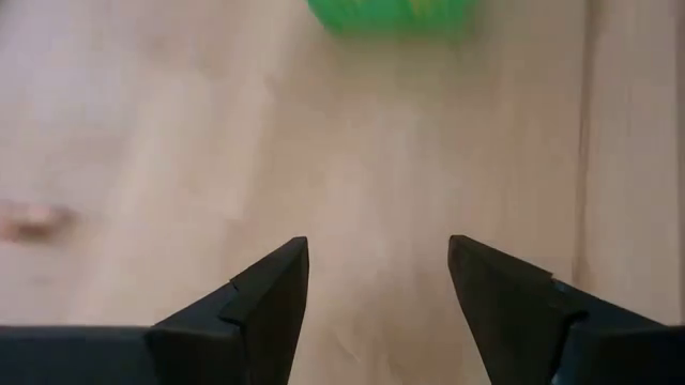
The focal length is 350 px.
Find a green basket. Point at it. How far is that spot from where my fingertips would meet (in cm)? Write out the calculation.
Where the fingertips would meet: at (377, 256), depth ≈ 11.0 cm
Green basket: at (358, 20), depth ≈ 22.4 cm
Forward = object depth − fingertip depth = 22.4 − 11.0 = 11.4 cm
Right of the fingertips ≈ -0.2 cm
Down from the fingertips ≈ -13.3 cm
Straight-line distance = √(forward² + right² + down²) = √(11.4² + (-0.2)² + (-13.3)²) = 17.5 cm
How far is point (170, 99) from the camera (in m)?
0.239
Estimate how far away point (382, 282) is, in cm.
18.7
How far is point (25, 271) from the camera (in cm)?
22.5
